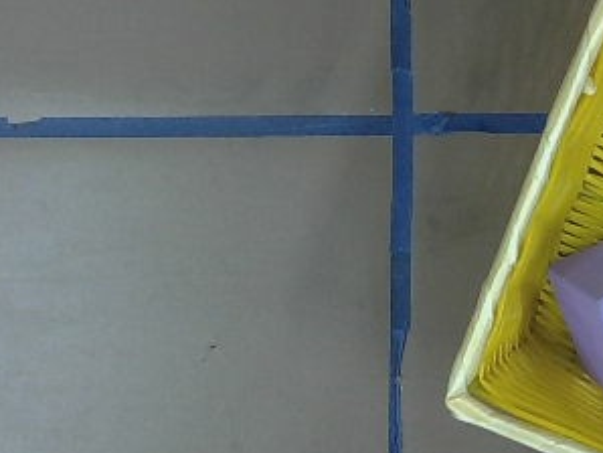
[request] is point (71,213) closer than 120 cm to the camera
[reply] yes
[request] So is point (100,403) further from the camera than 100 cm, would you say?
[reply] no
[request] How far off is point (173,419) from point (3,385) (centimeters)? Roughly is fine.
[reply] approx. 9 cm
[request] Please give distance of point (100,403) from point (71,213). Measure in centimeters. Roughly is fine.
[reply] approx. 10 cm
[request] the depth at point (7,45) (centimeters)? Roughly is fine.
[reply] approx. 45 cm
